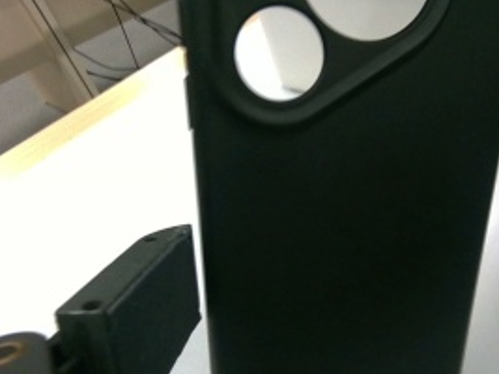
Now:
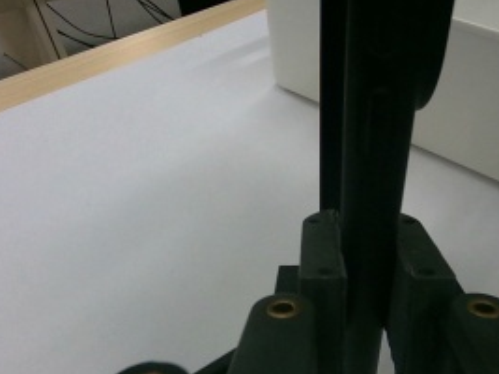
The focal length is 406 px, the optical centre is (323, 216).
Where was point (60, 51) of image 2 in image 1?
[92, 90]
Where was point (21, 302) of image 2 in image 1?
hidden
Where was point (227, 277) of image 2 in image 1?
hidden
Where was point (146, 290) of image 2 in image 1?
hidden
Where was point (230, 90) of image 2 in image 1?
hidden
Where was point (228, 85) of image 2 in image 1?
hidden
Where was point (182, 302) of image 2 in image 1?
hidden
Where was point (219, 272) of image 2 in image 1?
hidden
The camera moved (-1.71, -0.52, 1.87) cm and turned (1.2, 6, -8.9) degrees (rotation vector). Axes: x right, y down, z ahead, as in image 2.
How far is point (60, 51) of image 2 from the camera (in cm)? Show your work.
Match in image 1: (92, 90)
Lens distortion: small
Without the rotation = (92, 90) rotated by (-1.2, -6, 8.9) degrees = (58, 52)
Disparity in x = 58 − 60 = -2 px, too small to triangulate
Depth ≈ 142.7 cm
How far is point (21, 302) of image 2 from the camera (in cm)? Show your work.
Match in image 1: hidden, so can't triangulate
Depth ≈ 19.6 cm
